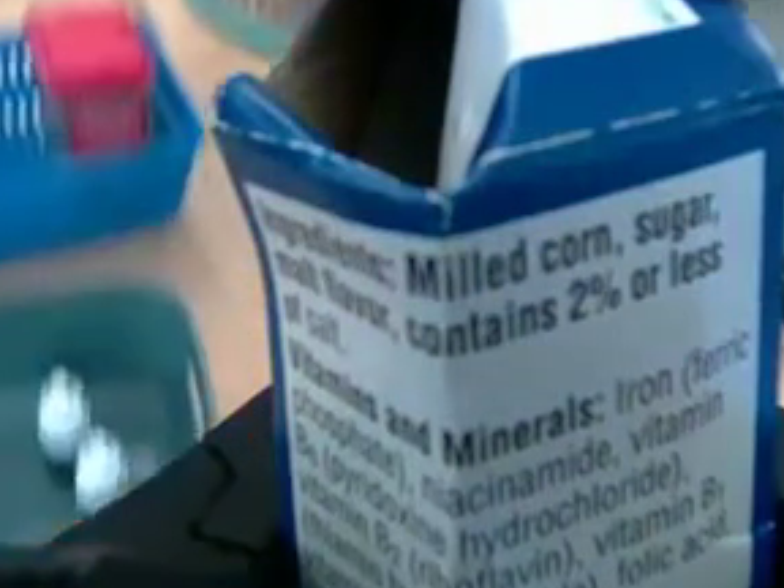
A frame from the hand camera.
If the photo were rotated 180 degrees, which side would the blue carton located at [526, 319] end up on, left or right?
Left
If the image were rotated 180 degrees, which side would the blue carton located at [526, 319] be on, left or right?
Left
